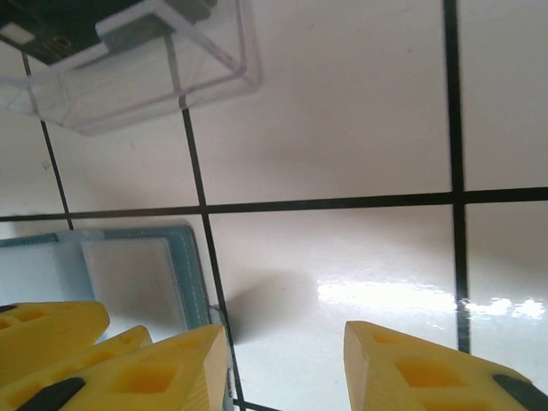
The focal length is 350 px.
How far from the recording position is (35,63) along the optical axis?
0.18 m

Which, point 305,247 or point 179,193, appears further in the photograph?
point 179,193

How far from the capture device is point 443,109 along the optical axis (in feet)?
0.34

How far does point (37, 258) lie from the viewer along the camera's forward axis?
0.627 ft

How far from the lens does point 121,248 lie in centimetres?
17.5

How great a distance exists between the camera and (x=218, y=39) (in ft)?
0.43

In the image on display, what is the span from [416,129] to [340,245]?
1.88 inches

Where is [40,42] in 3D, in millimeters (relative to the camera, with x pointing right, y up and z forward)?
(-92, 64, 139)

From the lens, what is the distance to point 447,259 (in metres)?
0.11

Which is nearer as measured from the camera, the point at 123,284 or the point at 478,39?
the point at 478,39

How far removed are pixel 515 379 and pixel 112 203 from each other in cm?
17.8

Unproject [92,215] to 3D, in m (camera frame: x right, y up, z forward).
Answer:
(-0.099, -0.005, 0.191)

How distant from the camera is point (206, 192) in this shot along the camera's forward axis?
15.2 cm

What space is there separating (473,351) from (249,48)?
0.13 m

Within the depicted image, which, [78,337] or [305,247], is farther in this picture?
[78,337]

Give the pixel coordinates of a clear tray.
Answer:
[144, 67]

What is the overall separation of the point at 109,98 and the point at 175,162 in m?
0.04

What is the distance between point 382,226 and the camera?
121mm
